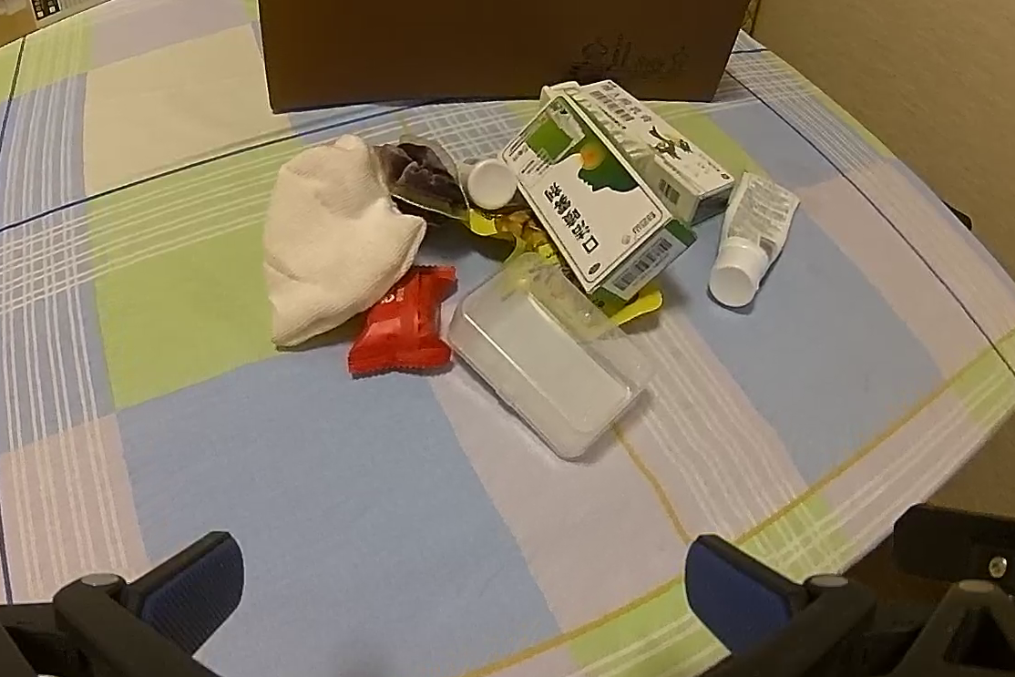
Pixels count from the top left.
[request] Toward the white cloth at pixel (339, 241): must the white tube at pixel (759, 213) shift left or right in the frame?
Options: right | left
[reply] left
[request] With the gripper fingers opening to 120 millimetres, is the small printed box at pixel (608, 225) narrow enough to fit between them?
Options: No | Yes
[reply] Yes
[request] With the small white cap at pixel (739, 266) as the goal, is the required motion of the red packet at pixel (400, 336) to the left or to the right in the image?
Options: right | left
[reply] right
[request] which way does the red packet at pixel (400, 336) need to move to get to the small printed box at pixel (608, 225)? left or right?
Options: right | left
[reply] right
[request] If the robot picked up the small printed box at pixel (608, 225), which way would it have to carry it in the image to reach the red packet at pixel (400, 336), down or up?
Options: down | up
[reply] down
